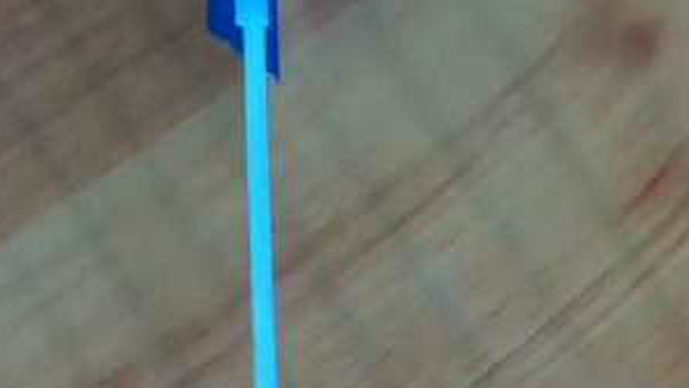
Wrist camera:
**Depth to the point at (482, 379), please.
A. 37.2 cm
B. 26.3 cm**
A

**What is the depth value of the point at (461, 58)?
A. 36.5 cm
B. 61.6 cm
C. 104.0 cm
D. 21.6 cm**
A

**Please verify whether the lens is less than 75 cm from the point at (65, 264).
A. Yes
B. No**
A

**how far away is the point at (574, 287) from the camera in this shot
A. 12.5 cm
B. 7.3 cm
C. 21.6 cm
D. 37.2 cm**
D

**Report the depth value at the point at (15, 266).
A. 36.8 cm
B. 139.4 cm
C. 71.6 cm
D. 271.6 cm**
A

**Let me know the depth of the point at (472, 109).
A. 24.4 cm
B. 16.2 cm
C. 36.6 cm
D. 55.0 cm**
C

